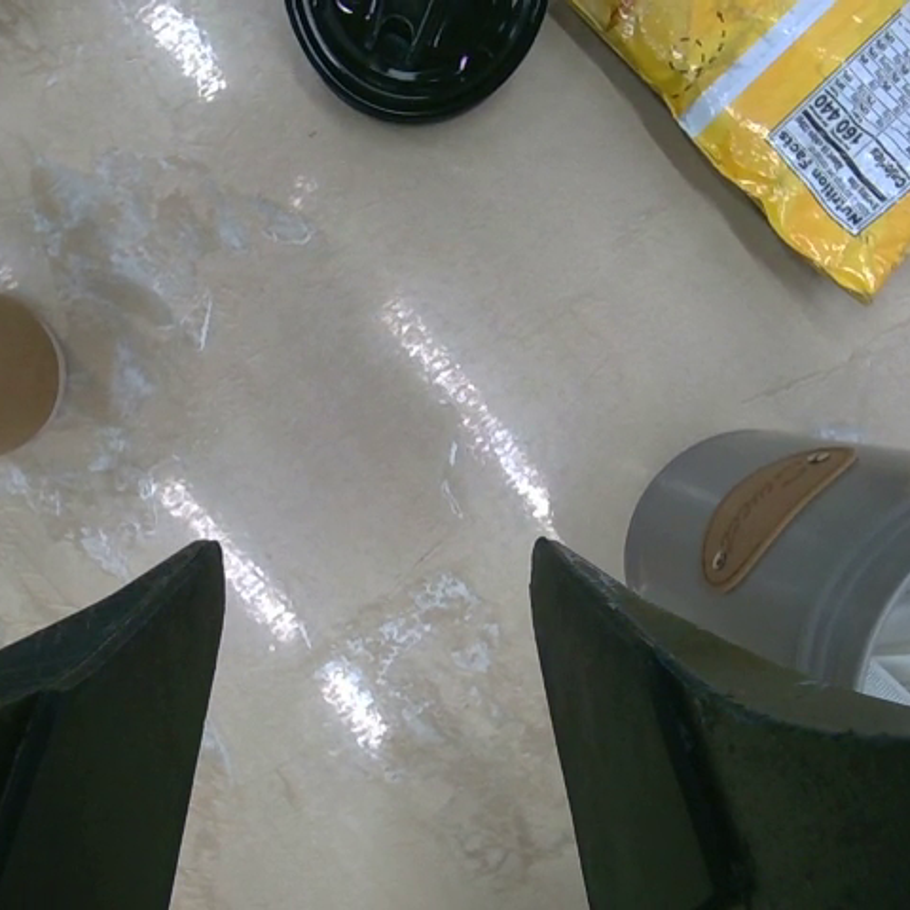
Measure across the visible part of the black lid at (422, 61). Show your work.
Physical span ~ 7.4 cm
Endpoints: (311, 61), (520, 61)
Span in the image = 520 - 311 = 209 px
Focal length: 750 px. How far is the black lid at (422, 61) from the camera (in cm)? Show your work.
Depth = focal length * physical span / span in the image = 750 * 7.4 / 209 = 26.6 cm
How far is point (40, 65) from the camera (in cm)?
29.5
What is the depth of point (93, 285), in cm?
30.4
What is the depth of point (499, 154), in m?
0.30
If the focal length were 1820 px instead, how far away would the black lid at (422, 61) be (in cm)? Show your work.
Depth = focal length * physical span / span in the image = 1820 * 7.4 / 209 = 64.4 cm
